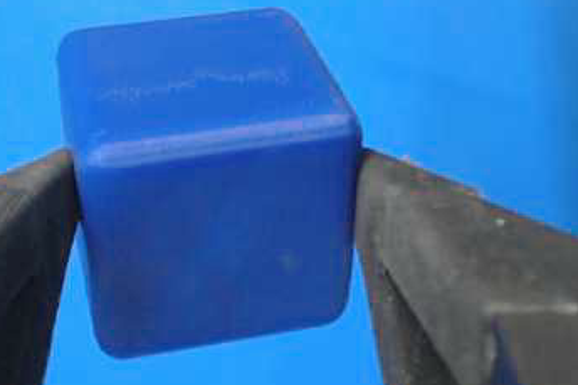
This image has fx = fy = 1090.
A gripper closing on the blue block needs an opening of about 36 millimeters.
